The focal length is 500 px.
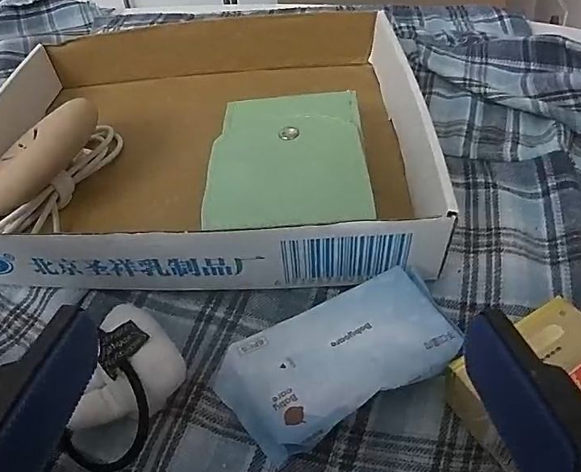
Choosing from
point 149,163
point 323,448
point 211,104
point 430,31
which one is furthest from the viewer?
point 430,31

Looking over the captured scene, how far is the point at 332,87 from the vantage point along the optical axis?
0.302m

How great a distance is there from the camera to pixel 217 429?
16.9 centimetres

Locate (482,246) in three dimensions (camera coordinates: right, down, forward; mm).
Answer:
(87, 6, 214)

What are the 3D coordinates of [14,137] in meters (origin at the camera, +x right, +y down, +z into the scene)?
(-0.173, -0.058, 0.272)

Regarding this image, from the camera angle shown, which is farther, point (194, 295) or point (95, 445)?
point (194, 295)

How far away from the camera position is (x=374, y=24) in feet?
0.976

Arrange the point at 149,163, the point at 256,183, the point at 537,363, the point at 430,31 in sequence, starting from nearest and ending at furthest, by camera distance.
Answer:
the point at 537,363 → the point at 256,183 → the point at 149,163 → the point at 430,31

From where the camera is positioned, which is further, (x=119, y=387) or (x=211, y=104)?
(x=211, y=104)

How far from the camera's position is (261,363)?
6.12 inches

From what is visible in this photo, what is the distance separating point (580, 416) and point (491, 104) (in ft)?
0.834

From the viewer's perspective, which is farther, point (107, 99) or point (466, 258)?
point (107, 99)

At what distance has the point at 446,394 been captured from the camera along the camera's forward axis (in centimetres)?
16.7

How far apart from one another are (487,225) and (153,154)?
182 mm

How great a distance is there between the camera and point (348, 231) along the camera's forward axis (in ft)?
0.578

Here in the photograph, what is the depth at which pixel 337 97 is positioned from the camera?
0.251m

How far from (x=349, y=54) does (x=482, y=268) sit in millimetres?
177

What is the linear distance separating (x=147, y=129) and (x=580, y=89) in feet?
0.871

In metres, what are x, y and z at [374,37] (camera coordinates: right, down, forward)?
(0.055, -0.128, 0.301)

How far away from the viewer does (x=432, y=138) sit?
0.203 metres

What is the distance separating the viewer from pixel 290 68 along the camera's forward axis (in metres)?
0.319

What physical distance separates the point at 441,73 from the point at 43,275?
0.268 m

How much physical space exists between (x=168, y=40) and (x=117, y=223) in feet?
0.463
